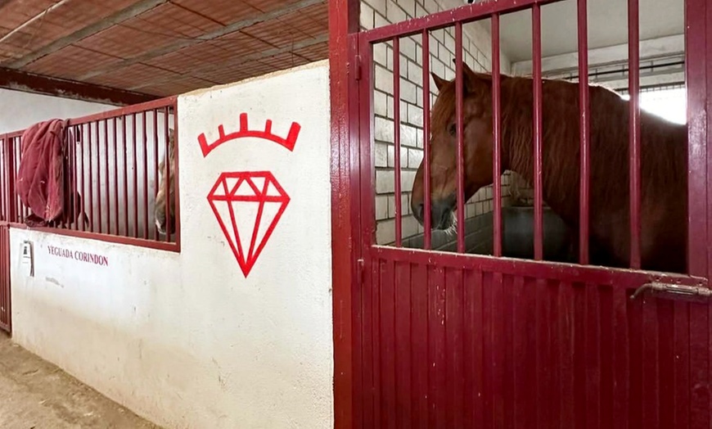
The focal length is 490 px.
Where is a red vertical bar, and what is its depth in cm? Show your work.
Pixel: (537, 134)
Endpoints: (537, 4), (539, 259)
Apparent size = √((539 − 537)² + (259 − 4)²) = 255 px
Actual size ≈ 93.8 cm
Distance = focal length × actual size / apparent size = 490 × 93.8 / 255 = 180.2 cm
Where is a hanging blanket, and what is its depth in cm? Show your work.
Pixel: (45, 174)
Endpoints: (42, 122), (47, 225)
Apparent size = √((47 − 42)² + (225 − 122)²) = 103 px
Actual size ≈ 83.7 cm
Distance = focal length × actual size / apparent size = 490 × 83.7 / 103 = 398.2 cm
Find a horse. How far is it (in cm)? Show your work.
Pixel: (565, 164)
Endpoints: (430, 118), (686, 206)
Apparent size = √((686 − 430)² + (206 − 118)²) = 271 px
Actual size ≈ 119.5 cm
Distance = focal length × actual size / apparent size = 490 × 119.5 / 271 = 216.1 cm
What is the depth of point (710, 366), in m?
1.573
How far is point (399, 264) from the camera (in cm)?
214.0
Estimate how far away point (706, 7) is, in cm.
154.6
